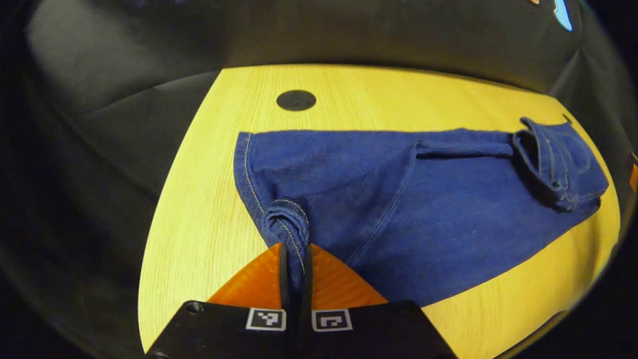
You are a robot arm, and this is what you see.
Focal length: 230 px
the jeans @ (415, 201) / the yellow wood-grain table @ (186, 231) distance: 0.207 m
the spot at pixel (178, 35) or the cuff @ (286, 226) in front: the cuff @ (286, 226)
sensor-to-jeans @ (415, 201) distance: 0.191 m
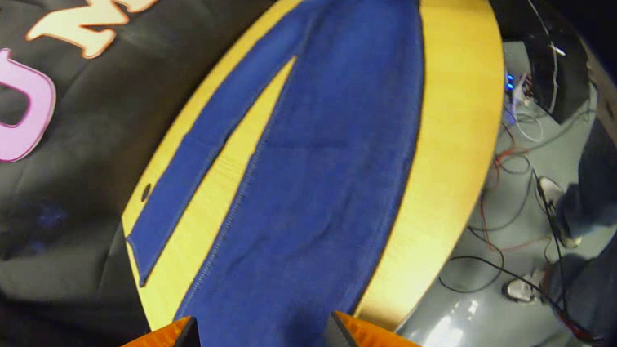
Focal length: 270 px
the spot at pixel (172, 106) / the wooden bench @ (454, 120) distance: 0.733 m
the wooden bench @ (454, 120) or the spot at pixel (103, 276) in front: the wooden bench @ (454, 120)
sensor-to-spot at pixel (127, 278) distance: 0.628 m
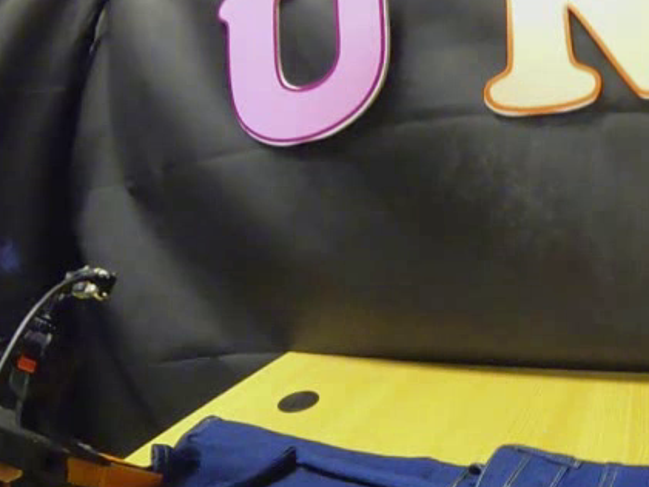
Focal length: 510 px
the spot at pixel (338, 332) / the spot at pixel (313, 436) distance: 0.213 m
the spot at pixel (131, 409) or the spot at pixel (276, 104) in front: the spot at pixel (276, 104)
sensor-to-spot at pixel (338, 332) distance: 0.739 m
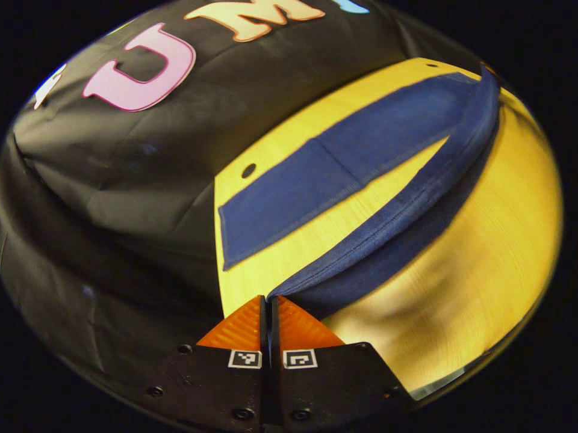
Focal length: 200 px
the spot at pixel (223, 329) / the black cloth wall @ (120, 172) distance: 0.668 m
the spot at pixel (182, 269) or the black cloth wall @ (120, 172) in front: the black cloth wall @ (120, 172)
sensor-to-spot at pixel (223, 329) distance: 0.084 m
